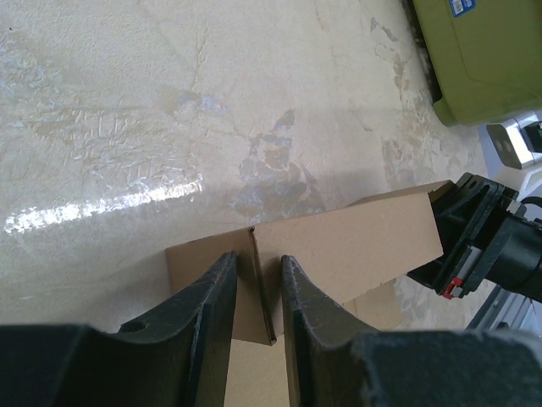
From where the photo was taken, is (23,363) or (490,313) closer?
(23,363)

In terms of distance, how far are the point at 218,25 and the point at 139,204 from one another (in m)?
0.160

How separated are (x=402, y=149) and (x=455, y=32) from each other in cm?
19.1

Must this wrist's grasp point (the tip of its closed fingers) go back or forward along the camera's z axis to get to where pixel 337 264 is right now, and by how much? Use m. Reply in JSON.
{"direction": "forward", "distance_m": 0.023}

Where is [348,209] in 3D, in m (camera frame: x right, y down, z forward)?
(0.041, 0.002, 0.188)

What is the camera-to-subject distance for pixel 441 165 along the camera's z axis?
512 millimetres

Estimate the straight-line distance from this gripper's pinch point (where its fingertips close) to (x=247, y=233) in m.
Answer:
0.015

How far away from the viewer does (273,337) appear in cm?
13.7

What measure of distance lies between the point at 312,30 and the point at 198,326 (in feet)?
1.129

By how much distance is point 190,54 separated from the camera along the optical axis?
0.790 ft

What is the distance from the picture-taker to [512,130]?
0.254m

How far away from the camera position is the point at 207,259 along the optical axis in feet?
0.562

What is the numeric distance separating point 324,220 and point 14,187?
0.157m

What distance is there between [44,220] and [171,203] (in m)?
0.070

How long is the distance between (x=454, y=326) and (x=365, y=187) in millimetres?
263

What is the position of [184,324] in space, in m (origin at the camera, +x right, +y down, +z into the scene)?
(-0.021, 0.026, 0.073)

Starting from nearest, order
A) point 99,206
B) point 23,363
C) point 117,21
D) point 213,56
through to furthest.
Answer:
point 23,363 < point 99,206 < point 117,21 < point 213,56

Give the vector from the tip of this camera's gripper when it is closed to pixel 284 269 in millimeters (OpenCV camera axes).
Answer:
(11, -1, -24)

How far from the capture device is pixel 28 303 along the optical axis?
16.0 cm

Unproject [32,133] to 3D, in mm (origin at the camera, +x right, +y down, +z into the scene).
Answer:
(-127, -38, 171)

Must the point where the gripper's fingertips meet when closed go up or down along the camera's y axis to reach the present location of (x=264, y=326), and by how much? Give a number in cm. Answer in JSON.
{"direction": "down", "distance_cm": 2.5}

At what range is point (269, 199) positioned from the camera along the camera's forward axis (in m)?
0.271

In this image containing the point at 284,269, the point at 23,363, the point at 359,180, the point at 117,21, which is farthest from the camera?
the point at 359,180

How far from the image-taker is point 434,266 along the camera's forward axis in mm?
281

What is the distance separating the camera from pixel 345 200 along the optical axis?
13.27 inches

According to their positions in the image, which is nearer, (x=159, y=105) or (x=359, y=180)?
(x=159, y=105)

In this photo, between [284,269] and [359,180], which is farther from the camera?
[359,180]
